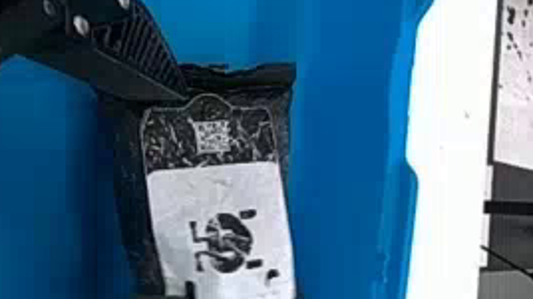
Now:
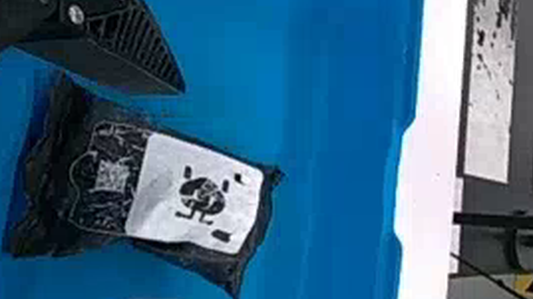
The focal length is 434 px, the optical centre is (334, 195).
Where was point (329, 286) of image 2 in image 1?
[316, 238]
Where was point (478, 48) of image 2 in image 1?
[508, 26]
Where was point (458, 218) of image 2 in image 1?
[489, 206]
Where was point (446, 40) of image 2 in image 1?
out of view
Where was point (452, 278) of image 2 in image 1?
[483, 272]
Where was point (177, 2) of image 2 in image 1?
out of view
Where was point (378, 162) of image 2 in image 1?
[384, 62]
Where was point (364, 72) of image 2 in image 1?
out of view
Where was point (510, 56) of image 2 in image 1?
out of view
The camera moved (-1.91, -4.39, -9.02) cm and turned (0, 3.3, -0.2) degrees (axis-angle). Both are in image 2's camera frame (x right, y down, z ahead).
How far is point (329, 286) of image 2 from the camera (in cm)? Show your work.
Match in image 1: (316, 238)
Lens distortion: small
With the camera's turn undone = (316, 238) rotated by (0, -3.3, 0.2) degrees = (291, 238)
Shift in y = 238 - 286 = -48 px
Pixels from centre = 238 - 195 = 43 px
Depth = (focal length * move down - pixels from centre * move ahead) / shift = (434 * (-4.39) - 43 * (-9.02)) / (-48) = (-1905.26 - (-387.86)) / (-48) = -1517.4 / (-48) = 31.6 cm
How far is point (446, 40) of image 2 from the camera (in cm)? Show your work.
Match in image 1: out of view, so can't triangulate
Depth ≈ 46.7 cm
